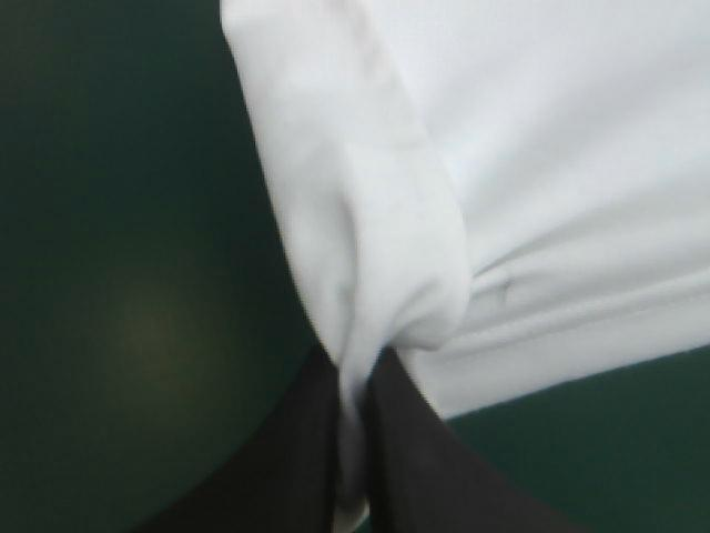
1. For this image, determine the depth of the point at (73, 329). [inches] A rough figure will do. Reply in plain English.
Its depth is about 8 inches.
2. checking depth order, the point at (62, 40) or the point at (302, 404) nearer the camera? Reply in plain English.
The point at (302, 404) sits closer.
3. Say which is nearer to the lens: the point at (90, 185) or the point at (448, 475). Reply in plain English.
The point at (448, 475), by the look of it.
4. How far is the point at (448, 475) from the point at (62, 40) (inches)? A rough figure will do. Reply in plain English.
roughly 8 inches
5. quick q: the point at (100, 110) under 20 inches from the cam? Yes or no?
Yes.
